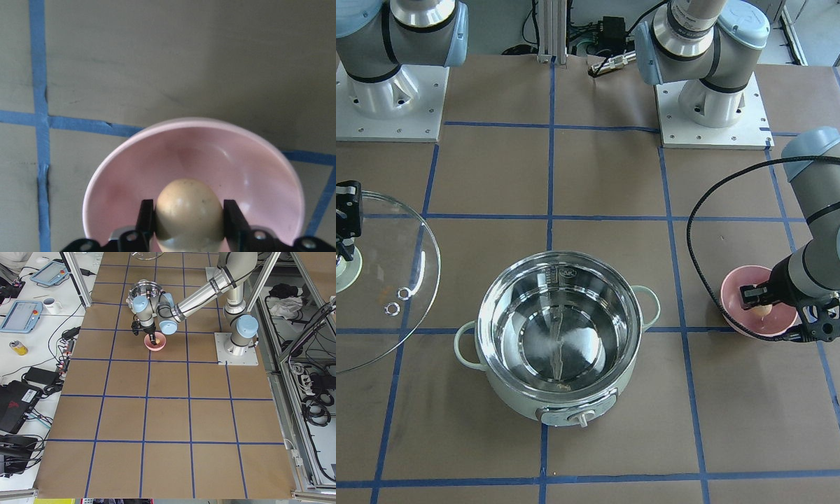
far object the egg at column 189, row 210 vs point column 250, row 129: Point column 250, row 129
less depth (point column 258, row 68 vs point column 81, row 183): Point column 258, row 68
point column 111, row 107 depth from viewpoint: 170 millimeters
Euclidean point column 258, row 68–the egg at column 189, row 210: 102 millimeters
point column 302, row 76 depth from viewpoint: 164 millimeters
point column 135, row 193 distance to camera: 176 millimeters
depth at point column 32, row 137: 179 millimeters
straight-line distance point column 302, row 76 to point column 81, row 183: 180 millimeters
